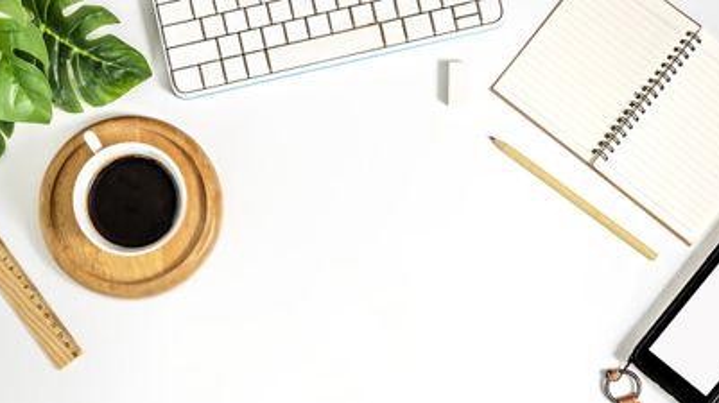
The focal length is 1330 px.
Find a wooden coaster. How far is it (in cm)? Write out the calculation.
Position in the image: (147, 264)
Edge pixels: (47, 242), (219, 185)
Apparent size = sqrt((219 - 47)^2 + (242 - 185)^2) = 181 px
Real size: about 14.5 cm
Distance from the camera = focal length * real size / apparent size = 1330 * 14.5 / 181 = 106.5 cm
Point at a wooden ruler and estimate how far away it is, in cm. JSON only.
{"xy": [17, 287], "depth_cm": 107.3}
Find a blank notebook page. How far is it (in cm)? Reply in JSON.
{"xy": [698, 138], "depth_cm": 108.3}
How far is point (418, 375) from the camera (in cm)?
109.4
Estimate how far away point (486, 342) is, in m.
1.095
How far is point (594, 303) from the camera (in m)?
1.094
